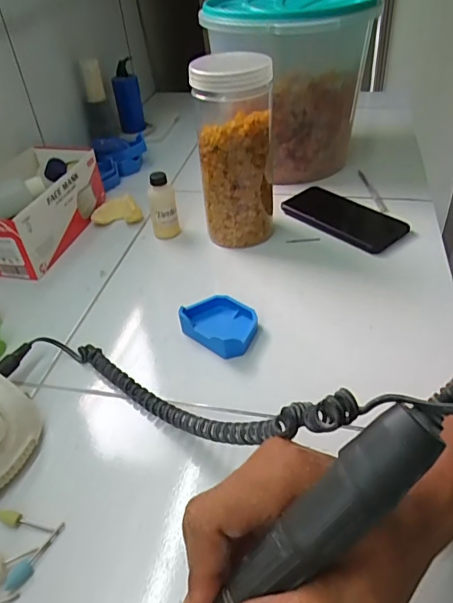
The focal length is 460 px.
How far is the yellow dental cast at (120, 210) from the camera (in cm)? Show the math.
Endpoints: (90, 217), (143, 214)
Real size ≈ 7.5 cm
Size in pixels = √((143 - 90)² + (217 - 214)²) = 53 px
Depth = focal length × real size / size in pixels = 460 × 7.5 / 53 = 65.1 cm
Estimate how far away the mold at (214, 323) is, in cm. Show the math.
Endpoints: (180, 326), (258, 326)
Real size ≈ 8.0 cm
Size in pixels = 258 - 180 = 78 px
Depth = focal length × real size / size in pixels = 460 × 8.0 / 78 = 47.2 cm
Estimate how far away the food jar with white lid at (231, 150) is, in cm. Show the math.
Endpoints: (231, 51), (229, 248)
Real size ≈ 24.0 cm
Size in pixels = √((231 - 229)² + (248 - 51)²) = 197 px
Depth = focal length × real size / size in pixels = 460 × 24.0 / 197 = 56.0 cm
